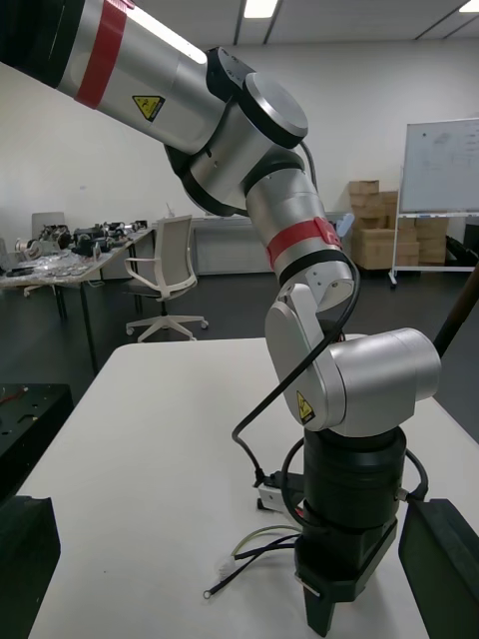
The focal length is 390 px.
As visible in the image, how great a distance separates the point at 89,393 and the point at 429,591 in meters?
0.87

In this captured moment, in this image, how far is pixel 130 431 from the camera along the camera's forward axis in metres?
0.72

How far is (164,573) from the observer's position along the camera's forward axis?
447 millimetres

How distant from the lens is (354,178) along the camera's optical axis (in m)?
4.87

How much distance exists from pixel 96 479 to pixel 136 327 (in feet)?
9.36

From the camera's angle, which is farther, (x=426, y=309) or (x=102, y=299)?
(x=102, y=299)

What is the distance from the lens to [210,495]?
0.56 meters

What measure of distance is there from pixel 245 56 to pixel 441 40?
2.24 metres

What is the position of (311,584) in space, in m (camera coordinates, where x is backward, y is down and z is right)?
(-0.350, 0.238, 0.070)

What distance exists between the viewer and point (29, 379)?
2.55 m

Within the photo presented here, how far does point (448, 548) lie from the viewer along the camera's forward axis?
0.08m

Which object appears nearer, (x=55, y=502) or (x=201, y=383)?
(x=55, y=502)

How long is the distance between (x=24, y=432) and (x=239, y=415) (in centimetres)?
132.0

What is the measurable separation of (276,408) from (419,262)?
466.0cm

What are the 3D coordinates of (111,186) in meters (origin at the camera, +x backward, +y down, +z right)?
(-4.733, -1.630, -1.485)

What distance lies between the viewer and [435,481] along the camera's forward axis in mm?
563

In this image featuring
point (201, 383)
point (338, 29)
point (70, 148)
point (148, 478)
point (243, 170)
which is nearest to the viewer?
point (243, 170)

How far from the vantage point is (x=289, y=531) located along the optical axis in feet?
1.62

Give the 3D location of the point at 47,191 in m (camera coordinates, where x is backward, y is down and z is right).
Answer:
(-4.708, -1.566, -2.254)

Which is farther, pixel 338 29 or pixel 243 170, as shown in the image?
pixel 338 29

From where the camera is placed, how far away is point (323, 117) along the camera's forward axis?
4646 millimetres

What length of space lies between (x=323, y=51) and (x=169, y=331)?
3706mm

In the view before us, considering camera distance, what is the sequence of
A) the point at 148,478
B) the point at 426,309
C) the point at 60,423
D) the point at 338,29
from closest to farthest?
the point at 148,478
the point at 60,423
the point at 426,309
the point at 338,29
